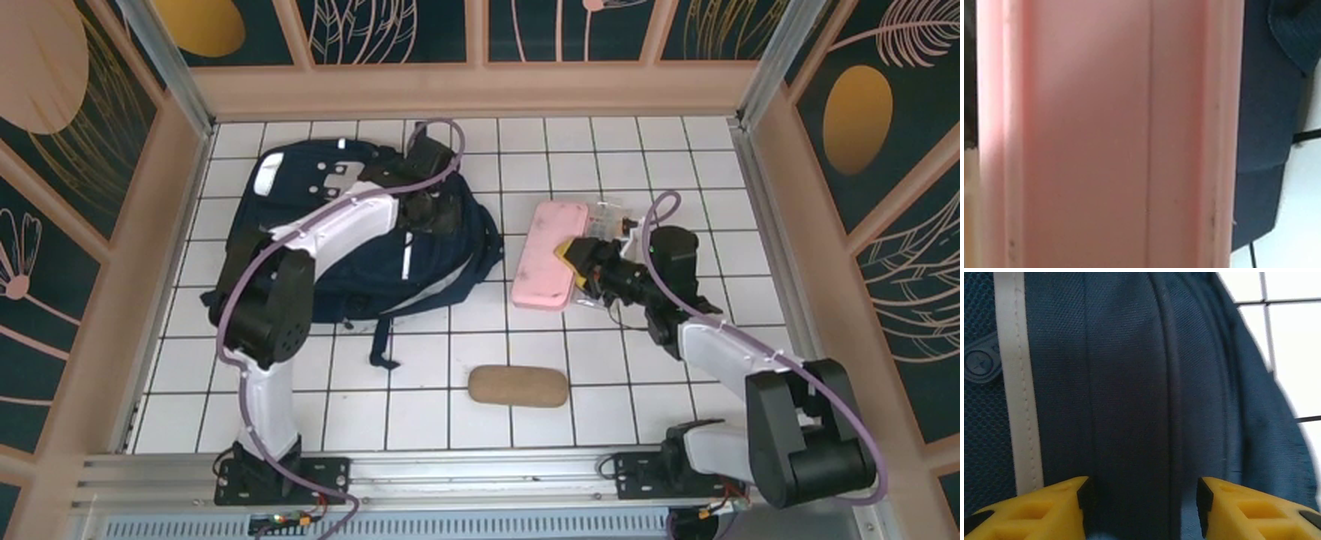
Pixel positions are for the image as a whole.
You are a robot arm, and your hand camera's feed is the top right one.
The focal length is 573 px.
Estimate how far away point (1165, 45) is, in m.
0.060
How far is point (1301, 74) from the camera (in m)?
0.244
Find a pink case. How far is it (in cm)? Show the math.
Position in the image: (1109, 90)
Edges: (980, 104), (1237, 104)
Apparent size = 1237 − 980 = 257 px
Physical size ≈ 2.8 cm
Depth = focal length × physical size ÷ apparent size = 573 × 2.8 ÷ 257 = 6.2 cm
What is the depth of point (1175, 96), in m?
0.060
